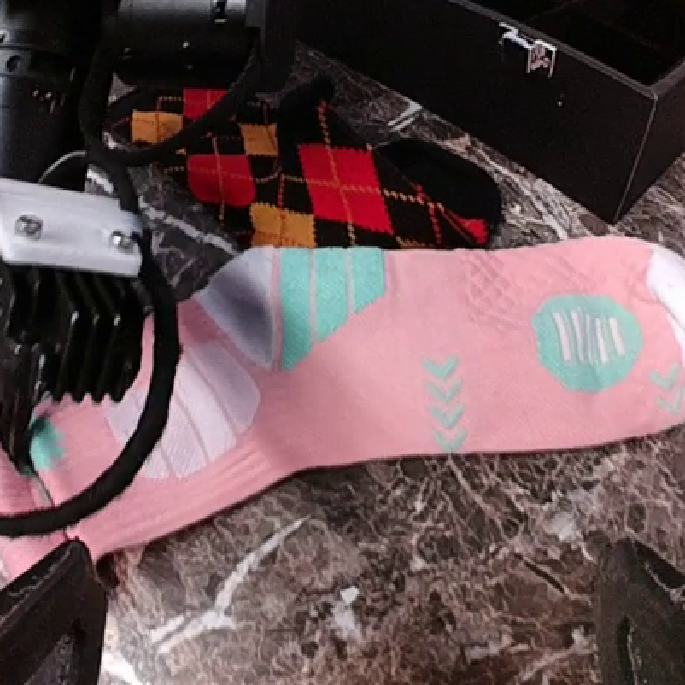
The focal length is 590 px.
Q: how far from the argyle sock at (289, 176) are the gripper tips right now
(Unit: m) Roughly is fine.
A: around 0.20 m
